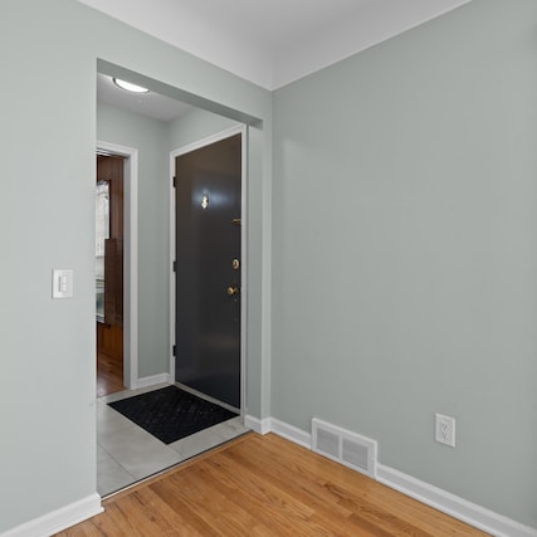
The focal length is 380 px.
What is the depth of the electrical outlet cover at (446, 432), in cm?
184.7
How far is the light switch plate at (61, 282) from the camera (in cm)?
173.3
